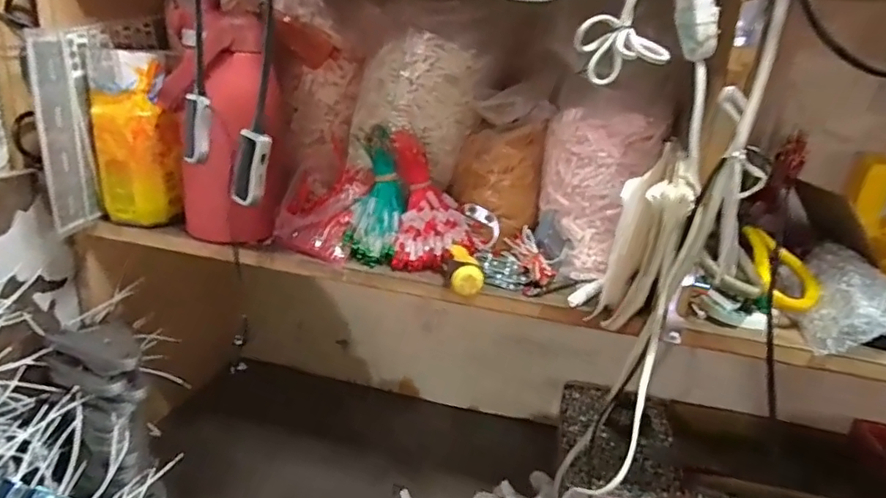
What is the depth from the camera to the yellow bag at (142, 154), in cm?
54.5
